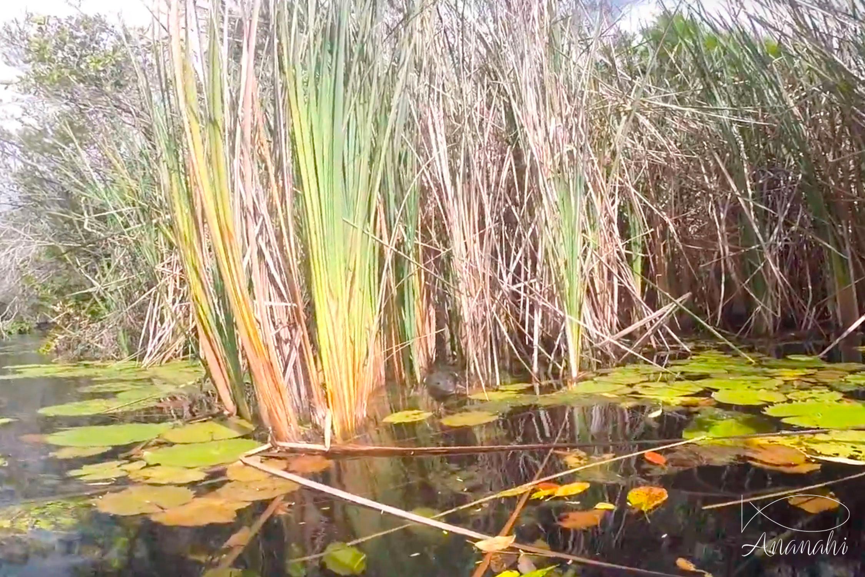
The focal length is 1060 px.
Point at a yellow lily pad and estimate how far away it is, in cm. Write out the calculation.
Position in the image: (201, 453)
Opposite edges: (144, 459), (258, 446)
Size in the image = √((258 − 144)² + (459 − 446)²) = 115 px
Real size ≈ 21.8 cm
Depth = focal length × real size / size in the image = 1060 × 21.8 / 115 = 200.9 cm
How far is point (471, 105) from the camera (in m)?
2.560
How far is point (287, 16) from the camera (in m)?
1.911
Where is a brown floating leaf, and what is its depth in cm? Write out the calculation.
Position in the image: (200, 512)
Opposite edges: (150, 518), (248, 504)
Size in the image = √((248 − 150)² + (518 − 504)²) = 99 px
Real size ≈ 15.9 cm
Depth = focal length × real size / size in the image = 1060 × 15.9 / 99 = 170.2 cm
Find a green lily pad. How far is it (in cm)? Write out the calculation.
Position in the image: (108, 434)
Opposite edges: (46, 439), (170, 427)
Size in the image = √((170 − 46)² + (439 − 427)²) = 125 px
Real size ≈ 26.6 cm
Depth = focal length × real size / size in the image = 1060 × 26.6 / 125 = 225.6 cm
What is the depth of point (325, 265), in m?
1.969
